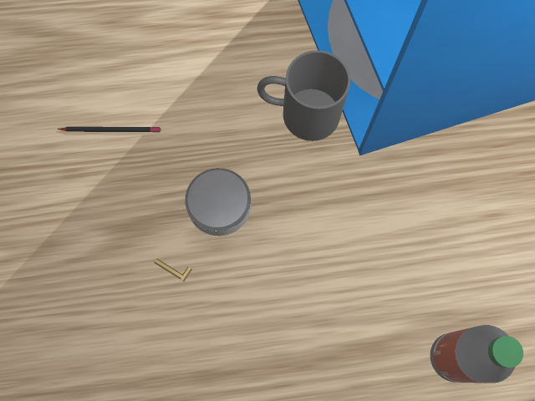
Question: Which one is farther, camera-wise: the can @ [218, 201] or the bottle @ [476, 355]? Tell me briefly.
Answer: The can is farther.

Question: Depth estimate for the spot at [483, 362], please. Answer in cm. Tell me briefly.
Answer: I'd estimate 61.3 cm.

Question: Can you estimate how far the bottle @ [476, 355] is from the pen @ [110, 129] in cm? Tell me briefly.
Answer: Approximately 54.4 cm.

Question: Let me know the depth of the pen @ [110, 129]. Answer in cm. Tell me briefly.
Answer: Its depth is about 83.0 cm.

